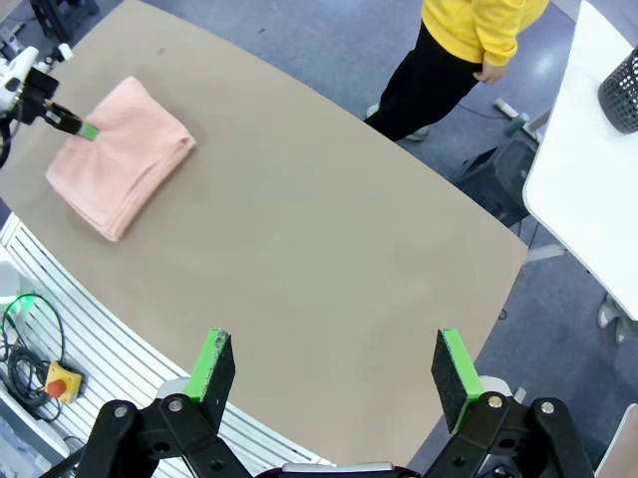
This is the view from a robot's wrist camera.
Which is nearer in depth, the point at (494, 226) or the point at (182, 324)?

The point at (182, 324).

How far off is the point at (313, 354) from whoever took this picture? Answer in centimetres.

63.0cm.

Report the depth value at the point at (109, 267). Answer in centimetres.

60.8cm.

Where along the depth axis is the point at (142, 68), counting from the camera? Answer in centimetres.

67.8cm.

